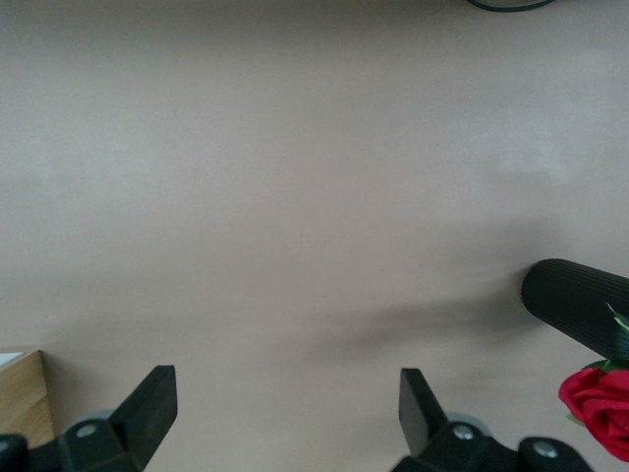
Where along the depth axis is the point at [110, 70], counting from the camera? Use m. About 0.540 metres.
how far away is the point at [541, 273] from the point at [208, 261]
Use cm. ~48.7 centimetres
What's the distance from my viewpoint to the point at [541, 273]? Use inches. That's 21.4 inches.
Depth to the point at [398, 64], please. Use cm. Roughly 53.6 centimetres.
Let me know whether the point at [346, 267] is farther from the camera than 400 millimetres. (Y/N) Y
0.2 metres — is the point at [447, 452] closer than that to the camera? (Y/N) Y
